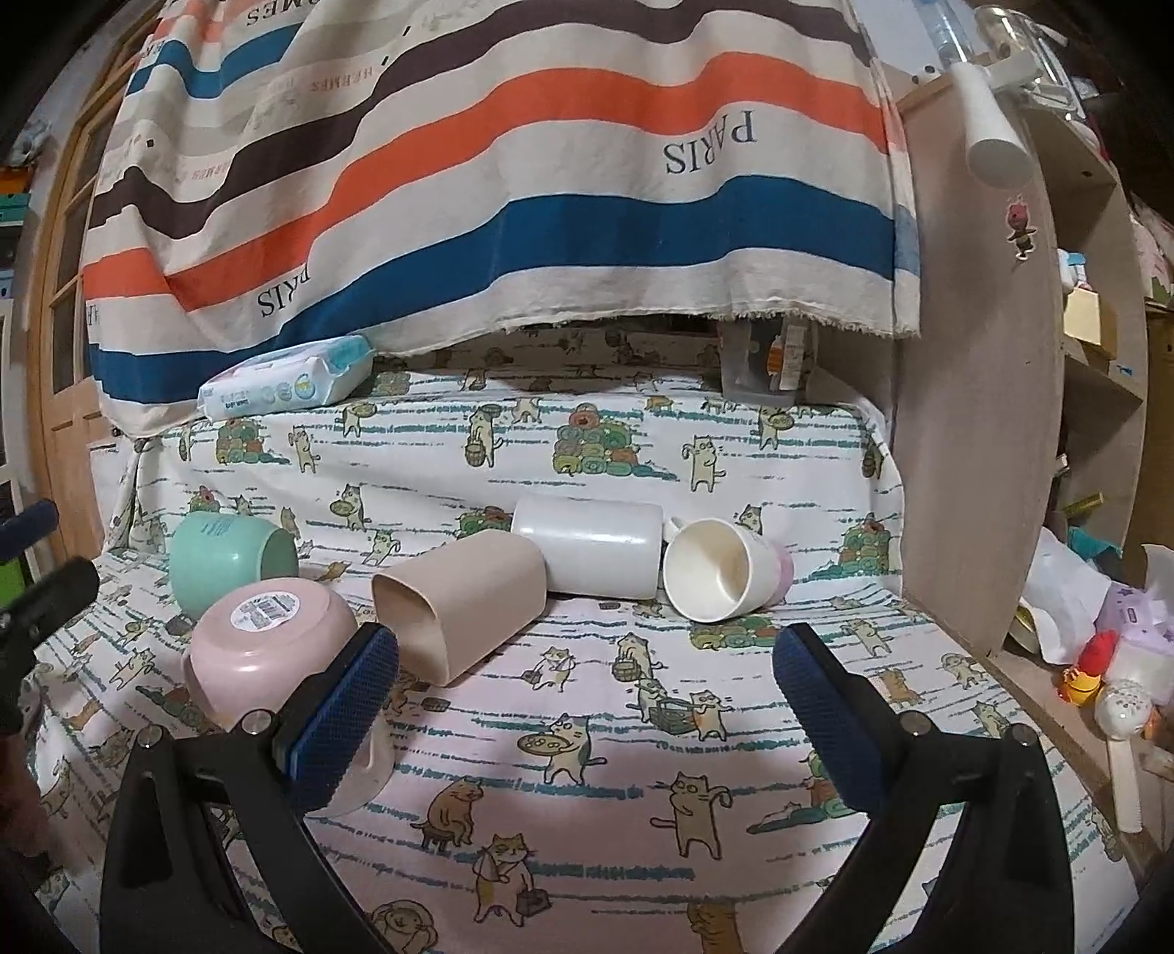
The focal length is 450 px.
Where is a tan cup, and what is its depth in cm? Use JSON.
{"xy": [454, 601], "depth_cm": 24.1}
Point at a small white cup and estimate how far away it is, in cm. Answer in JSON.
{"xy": [601, 548], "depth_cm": 32.6}
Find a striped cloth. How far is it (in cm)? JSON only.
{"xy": [434, 173], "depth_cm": 34.2}
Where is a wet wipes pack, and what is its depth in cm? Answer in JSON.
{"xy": [320, 372], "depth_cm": 37.7}
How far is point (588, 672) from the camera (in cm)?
26.7
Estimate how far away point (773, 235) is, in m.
0.281
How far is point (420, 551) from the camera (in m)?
0.430
